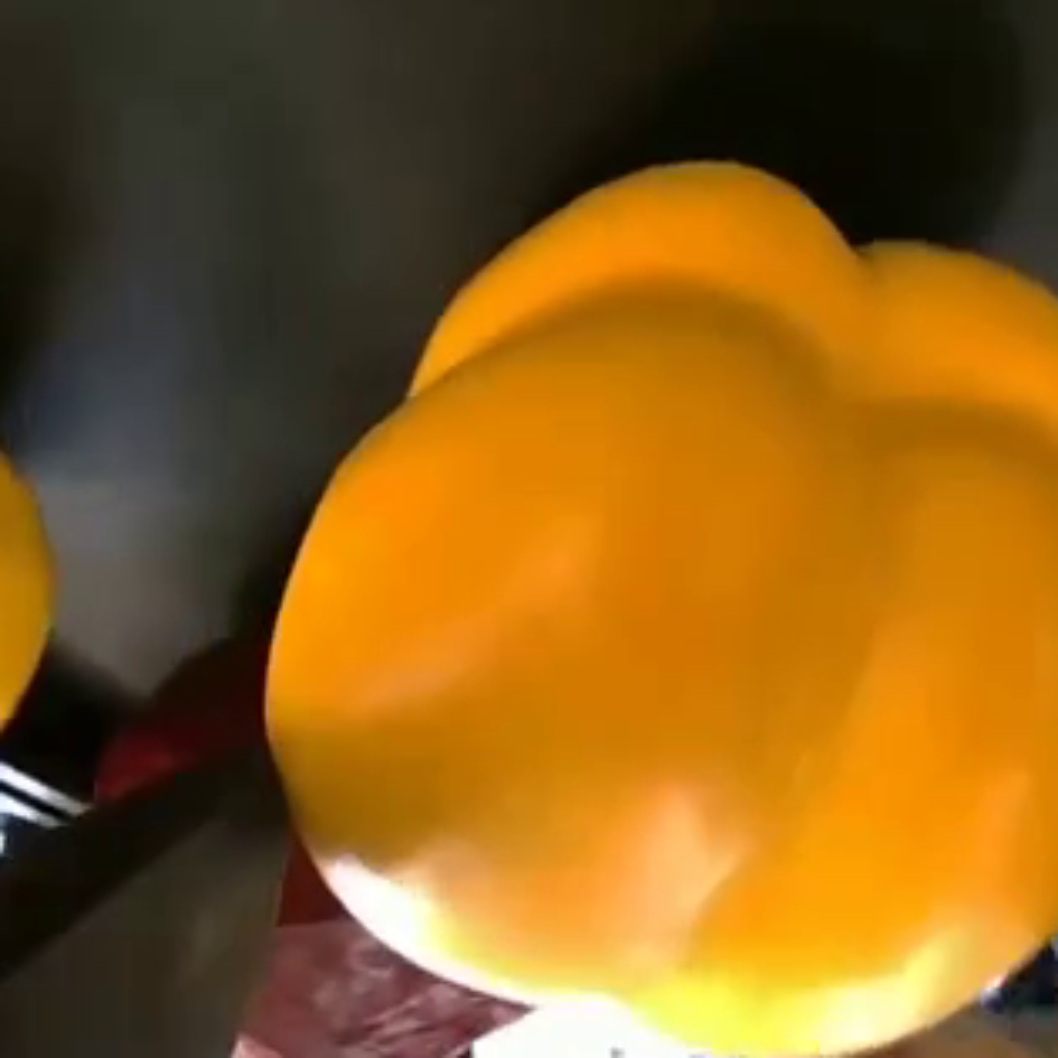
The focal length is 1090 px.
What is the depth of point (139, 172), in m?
0.10
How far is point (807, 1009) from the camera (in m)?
0.08
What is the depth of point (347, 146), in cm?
9.4
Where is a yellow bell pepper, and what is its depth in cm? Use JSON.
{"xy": [720, 670], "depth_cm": 6.9}
